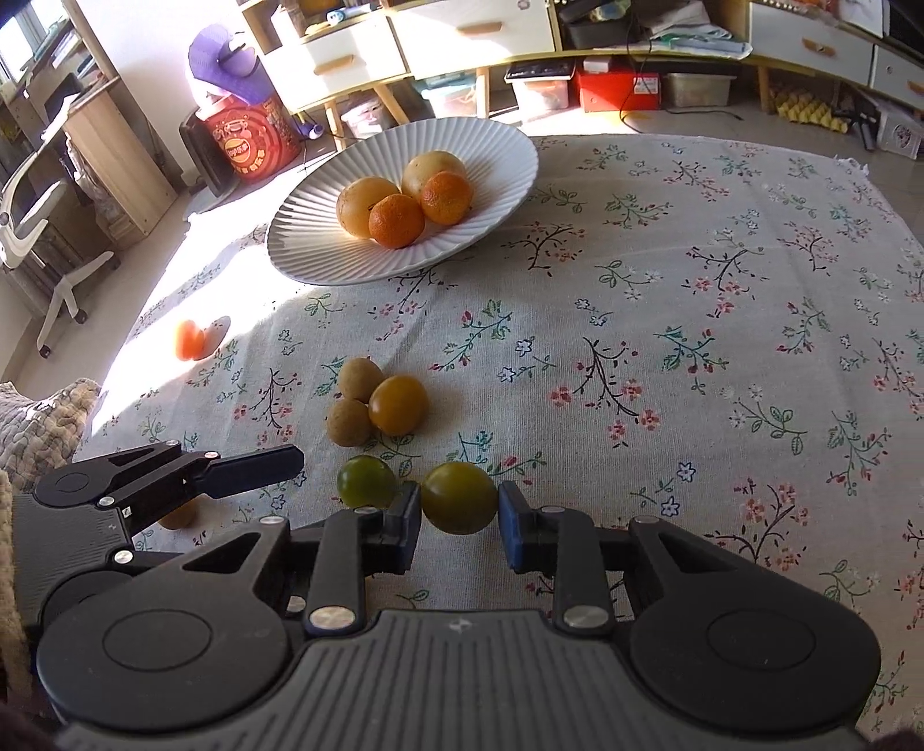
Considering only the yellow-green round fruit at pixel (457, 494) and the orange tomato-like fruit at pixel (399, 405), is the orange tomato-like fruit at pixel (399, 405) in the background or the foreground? the background
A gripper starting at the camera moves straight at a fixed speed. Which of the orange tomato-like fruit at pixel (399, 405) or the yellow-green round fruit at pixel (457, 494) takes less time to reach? the yellow-green round fruit
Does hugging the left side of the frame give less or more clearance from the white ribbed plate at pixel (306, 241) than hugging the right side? less
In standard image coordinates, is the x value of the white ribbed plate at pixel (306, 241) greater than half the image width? no
